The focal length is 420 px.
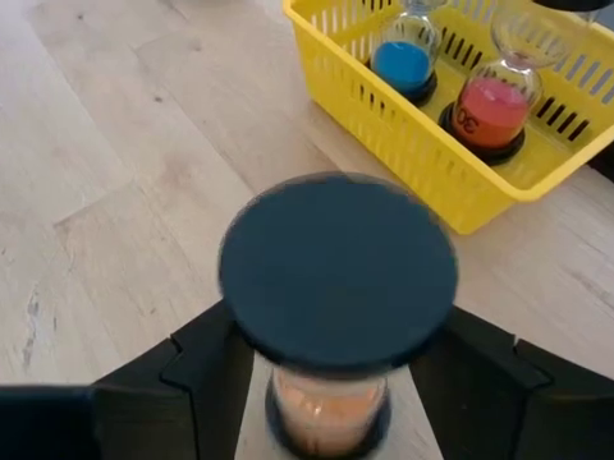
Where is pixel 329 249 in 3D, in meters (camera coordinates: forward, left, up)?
(0.076, -0.004, -0.004)

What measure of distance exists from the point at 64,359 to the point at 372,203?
159 millimetres

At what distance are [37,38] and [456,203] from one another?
0.30 m

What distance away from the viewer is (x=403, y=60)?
22.8 cm

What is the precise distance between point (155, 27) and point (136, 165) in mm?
125

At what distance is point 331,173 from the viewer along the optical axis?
226 mm

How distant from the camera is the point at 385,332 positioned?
6.9 cm

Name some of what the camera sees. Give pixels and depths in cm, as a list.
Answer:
- blue hourglass [401, 61]: 22.8 cm
- small hourglass [337, 271]: 7.4 cm

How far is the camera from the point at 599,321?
0.19 meters

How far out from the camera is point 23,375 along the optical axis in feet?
0.55

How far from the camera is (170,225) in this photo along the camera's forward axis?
20.7 cm

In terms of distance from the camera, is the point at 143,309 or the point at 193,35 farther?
the point at 193,35

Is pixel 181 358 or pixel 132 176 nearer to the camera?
pixel 181 358

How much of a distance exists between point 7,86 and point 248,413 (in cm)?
25.3

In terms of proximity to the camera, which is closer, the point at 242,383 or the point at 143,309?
the point at 242,383

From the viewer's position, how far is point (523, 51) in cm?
18.2

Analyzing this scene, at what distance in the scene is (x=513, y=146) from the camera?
222 millimetres

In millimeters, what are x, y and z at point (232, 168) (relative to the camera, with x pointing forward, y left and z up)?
(226, 41, 34)
